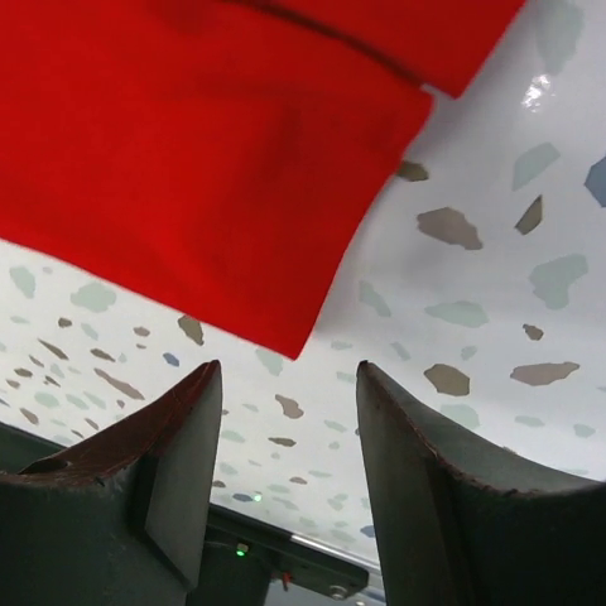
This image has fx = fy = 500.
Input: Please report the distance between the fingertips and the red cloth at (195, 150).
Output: 70 mm
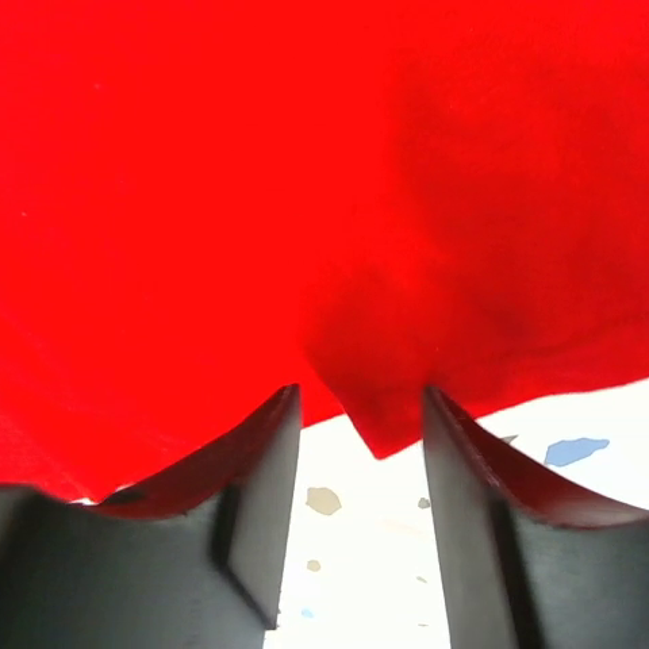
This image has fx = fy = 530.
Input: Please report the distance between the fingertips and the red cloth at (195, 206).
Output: 67 mm
